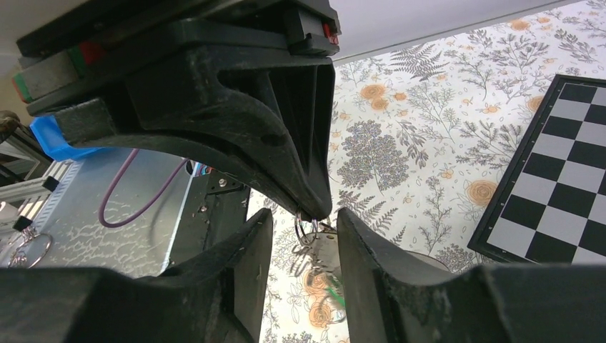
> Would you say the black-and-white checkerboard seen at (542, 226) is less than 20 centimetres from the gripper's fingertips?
no
